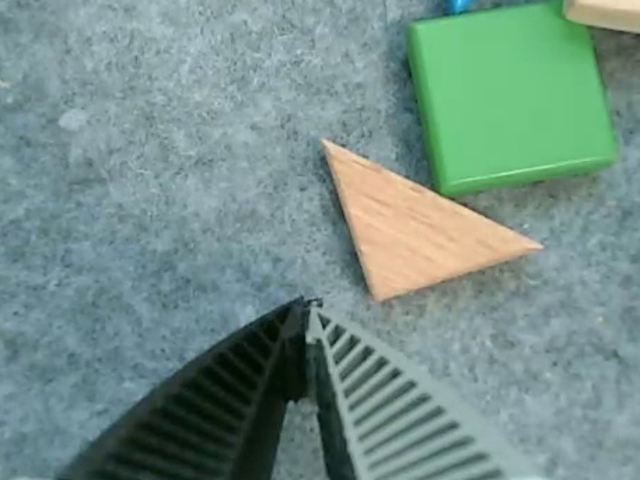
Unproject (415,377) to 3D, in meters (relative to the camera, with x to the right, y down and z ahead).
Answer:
(0.015, 0.021, 0.098)

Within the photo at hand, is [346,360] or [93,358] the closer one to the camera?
[346,360]

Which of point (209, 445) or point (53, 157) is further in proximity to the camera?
point (53, 157)

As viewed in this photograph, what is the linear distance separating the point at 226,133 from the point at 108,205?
0.099 ft

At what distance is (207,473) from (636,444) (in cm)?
9.1

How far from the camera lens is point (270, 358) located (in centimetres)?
10.9

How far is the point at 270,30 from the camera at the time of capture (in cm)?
13.8

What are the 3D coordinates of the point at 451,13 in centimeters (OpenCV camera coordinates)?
(2.7, -4.7, 13.0)

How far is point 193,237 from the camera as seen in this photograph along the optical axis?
0.14 m

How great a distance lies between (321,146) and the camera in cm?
13.6

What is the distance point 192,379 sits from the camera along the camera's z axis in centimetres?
10.1

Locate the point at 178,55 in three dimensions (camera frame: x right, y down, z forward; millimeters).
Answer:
(-31, -41, 139)

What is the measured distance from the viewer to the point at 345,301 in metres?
0.14

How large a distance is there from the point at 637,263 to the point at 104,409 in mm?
116

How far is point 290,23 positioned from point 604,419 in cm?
10.6

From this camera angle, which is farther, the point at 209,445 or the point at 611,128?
the point at 611,128

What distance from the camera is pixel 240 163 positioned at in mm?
137

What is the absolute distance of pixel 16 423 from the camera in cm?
13.9

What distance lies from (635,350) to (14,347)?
131 millimetres

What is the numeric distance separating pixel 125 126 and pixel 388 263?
65 mm

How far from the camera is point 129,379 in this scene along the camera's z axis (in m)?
0.14
